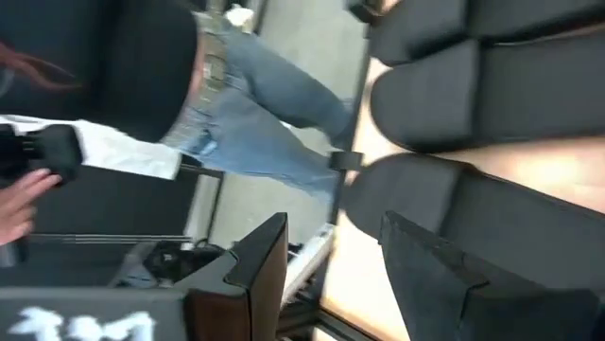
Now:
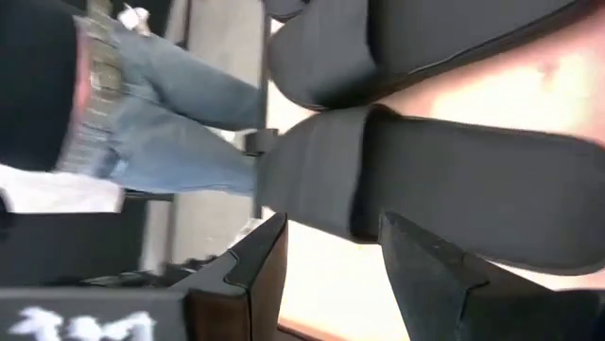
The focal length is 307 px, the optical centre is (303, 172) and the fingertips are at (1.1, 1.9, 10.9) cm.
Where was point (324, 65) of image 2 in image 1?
[425, 118]
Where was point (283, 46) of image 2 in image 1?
[385, 88]
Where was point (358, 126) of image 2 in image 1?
[448, 177]
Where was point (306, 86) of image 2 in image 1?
[403, 129]
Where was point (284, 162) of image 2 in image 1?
[371, 188]
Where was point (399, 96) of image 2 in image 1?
[482, 153]
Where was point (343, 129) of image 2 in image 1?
[433, 176]
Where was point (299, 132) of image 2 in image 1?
[388, 165]
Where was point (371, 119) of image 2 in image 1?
[460, 175]
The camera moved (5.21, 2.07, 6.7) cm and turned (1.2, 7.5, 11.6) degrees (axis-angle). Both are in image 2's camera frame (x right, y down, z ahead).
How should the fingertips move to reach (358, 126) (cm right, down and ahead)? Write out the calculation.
In image 1: (448, 177)
Lens distortion: small
Corrected for the turn = (448, 177) rotated by (-1.2, -7.5, -11.6) degrees = (400, 159)
Shift in x = 400 − 358 = 42 px
Pixels from centre = 400 − 303 = 97 px
Depth = (focal length × move right − pixels from centre × move ahead) ÷ shift = (307 × 5.21 − 97 × 6.7) ÷ 42 = (1599.47 − 649.9) ÷ 42 = 949.57 ÷ 42 = 22.6 cm
Right of the camera = (x − centre x) × depth ÷ focal length = (358 − 303) × 22.6 ÷ 307 = 4.0 cm
Down from the camera = (y − centre y) × depth ÷ focal length = (126 − 172) × 22.6 ÷ 307 = -3.4 cm
From the fingertips = (right, down, depth) − fingertips = (4.0, -3.4, 22.6) − (1.1, 1.9, 10.9) = (2.9, -5.3, 11.7) cm
Is that point where the fingertips would close? no
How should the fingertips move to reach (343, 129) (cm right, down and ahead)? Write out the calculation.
In image 1: (433, 176)
Lens distortion: small
Corrected for the turn = (433, 176) rotated by (-1.2, -7.5, -11.6) degrees = (387, 161)
Shift in x = 387 − 343 = 44 px
Pixels from centre = 387 − 303 = 84 px
Depth = (focal length × move right − pixels from centre × move ahead) ÷ shift = (307 × 5.21 − 84 × 6.7) ÷ 44 = (1599.47 − 562.8) ÷ 44 = 1036.67 ÷ 44 = 23.6 cm
Right of the camera = (x − centre x) × depth ÷ focal length = (343 − 303) × 23.6 ÷ 307 = 3.1 cm
Down from the camera = (y − centre y) × depth ÷ focal length = (129 − 172) × 23.6 ÷ 307 = -3.3 cm
From the fingertips = (right, down, depth) − fingertips = (3.1, -3.3, 23.6) − (1.1, 1.9, 10.9) = (2.0, -5.2, 12.7) cm
Is that point where the fingertips would close? no
